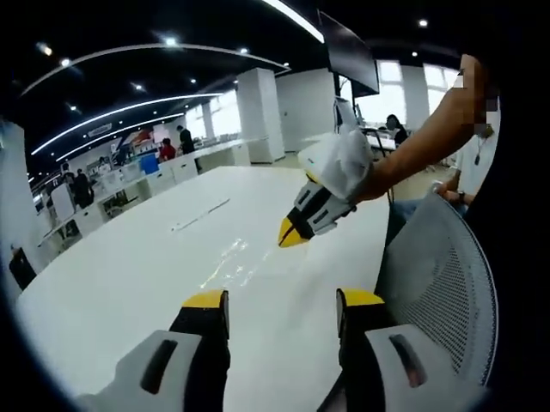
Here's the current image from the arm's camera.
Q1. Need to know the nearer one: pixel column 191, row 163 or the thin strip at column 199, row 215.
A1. the thin strip at column 199, row 215

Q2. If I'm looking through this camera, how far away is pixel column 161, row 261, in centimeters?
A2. 40.6 cm

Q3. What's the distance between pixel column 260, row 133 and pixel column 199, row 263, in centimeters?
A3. 429.7 cm

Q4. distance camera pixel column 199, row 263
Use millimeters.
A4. 398 mm

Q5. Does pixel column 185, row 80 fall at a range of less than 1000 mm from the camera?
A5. no

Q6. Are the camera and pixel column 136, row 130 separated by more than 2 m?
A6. yes

